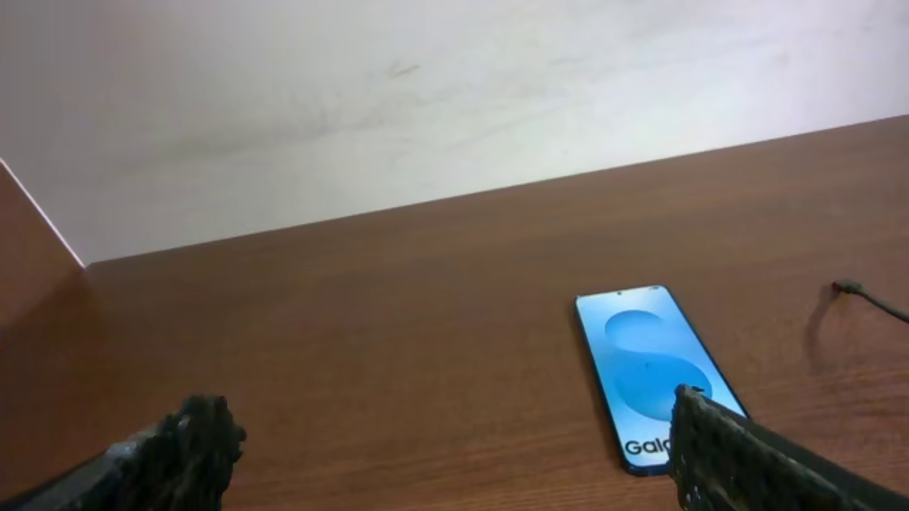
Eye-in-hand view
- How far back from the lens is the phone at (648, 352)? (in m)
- 0.320 m.
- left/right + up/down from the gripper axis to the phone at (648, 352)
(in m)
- 0.135 m to the right and 0.129 m down.
